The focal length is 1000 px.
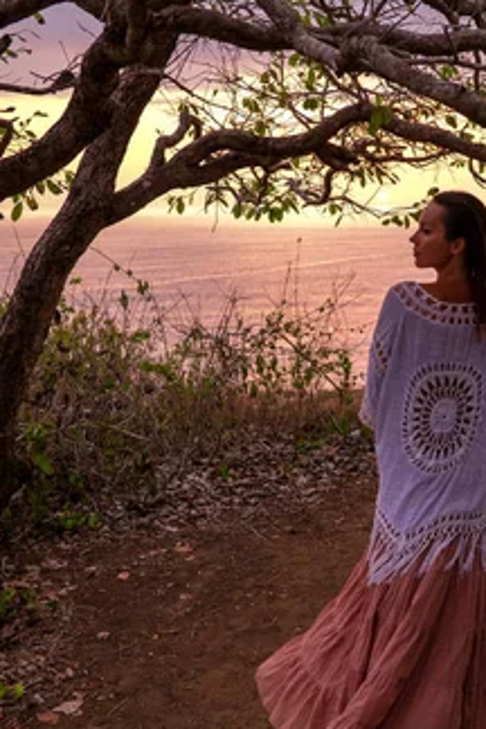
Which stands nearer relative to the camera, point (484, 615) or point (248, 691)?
point (484, 615)

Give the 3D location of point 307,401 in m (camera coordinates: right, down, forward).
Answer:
(0.61, 0.35, 9.45)

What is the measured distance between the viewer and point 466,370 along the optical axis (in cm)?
383

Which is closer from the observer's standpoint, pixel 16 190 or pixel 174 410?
pixel 16 190

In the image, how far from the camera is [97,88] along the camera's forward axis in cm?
523

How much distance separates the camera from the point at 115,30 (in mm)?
4862

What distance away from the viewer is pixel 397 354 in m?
3.87

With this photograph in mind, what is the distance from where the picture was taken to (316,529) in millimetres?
7118

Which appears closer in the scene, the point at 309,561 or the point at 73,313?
the point at 309,561

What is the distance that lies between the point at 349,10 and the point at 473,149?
2154 mm

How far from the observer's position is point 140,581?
6423 millimetres

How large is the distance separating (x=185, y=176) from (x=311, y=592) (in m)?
2.94

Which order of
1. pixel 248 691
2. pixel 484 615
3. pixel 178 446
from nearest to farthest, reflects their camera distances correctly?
1. pixel 484 615
2. pixel 248 691
3. pixel 178 446

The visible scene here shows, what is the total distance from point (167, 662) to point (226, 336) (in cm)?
437

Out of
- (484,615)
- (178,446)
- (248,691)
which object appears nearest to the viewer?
(484,615)

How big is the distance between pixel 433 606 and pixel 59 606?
296cm

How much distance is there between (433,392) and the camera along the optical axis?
385 centimetres

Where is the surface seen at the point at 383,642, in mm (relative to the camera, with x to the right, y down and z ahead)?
(545, 1071, 3880)

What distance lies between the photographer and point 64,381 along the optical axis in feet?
26.7

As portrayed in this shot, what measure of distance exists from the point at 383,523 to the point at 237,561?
110 inches

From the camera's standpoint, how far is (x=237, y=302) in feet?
32.4

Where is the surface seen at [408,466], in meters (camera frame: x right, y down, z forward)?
(0.66, 0.41, 3.95)

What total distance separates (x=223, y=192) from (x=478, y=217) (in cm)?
447
